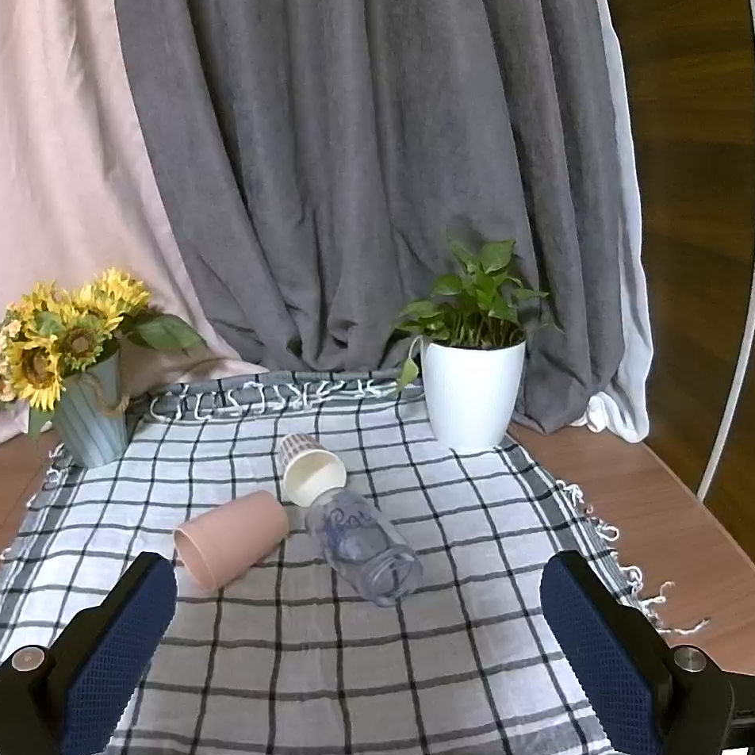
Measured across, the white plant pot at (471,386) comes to 119 millimetres.
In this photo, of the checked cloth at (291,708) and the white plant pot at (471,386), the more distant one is the white plant pot.
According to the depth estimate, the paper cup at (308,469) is 545 millimetres from the camera.
